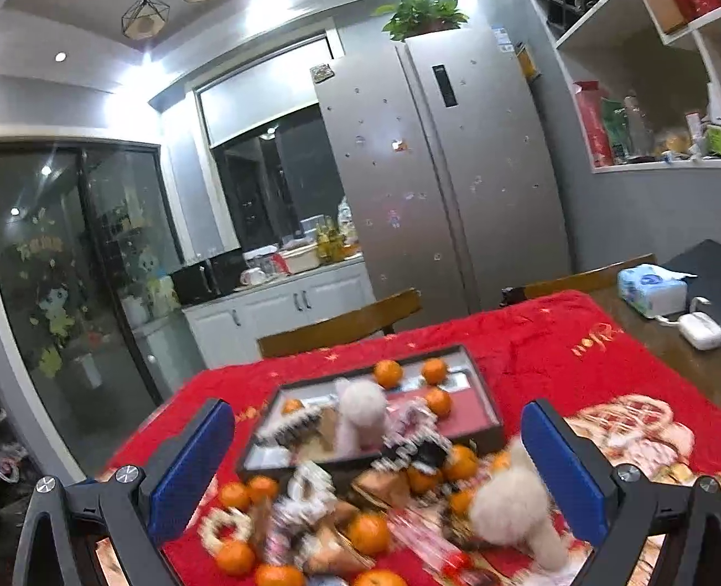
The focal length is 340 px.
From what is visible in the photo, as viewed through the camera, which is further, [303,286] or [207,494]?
[303,286]

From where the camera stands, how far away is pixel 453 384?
46.2 centimetres

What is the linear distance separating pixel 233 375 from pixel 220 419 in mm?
723

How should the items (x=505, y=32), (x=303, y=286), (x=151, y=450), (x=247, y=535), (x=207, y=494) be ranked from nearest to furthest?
(x=247, y=535)
(x=207, y=494)
(x=151, y=450)
(x=505, y=32)
(x=303, y=286)

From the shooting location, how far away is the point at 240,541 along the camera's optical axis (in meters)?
0.260

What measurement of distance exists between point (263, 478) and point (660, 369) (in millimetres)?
513

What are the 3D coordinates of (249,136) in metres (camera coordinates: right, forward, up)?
(-0.821, 2.227, 1.149)

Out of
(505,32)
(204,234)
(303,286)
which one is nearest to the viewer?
(505,32)

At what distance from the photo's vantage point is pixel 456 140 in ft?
4.120

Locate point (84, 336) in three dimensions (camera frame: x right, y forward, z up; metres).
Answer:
(-1.508, 1.397, -0.221)

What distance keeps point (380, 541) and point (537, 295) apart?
69.2 cm

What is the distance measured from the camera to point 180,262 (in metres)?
2.395

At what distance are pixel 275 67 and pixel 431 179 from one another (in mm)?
1643

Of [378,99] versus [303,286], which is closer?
[378,99]

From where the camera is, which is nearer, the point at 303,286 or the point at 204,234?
the point at 303,286

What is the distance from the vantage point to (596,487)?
2.25 inches

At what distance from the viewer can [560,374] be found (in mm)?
398

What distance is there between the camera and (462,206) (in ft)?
4.344

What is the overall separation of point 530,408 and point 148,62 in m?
2.734

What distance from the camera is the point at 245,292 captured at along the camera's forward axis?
6.671 feet

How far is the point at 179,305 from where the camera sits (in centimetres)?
224.3

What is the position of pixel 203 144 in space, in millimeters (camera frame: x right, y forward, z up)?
(-1185, 2197, 1118)

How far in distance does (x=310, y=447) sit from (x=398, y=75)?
4.564 ft
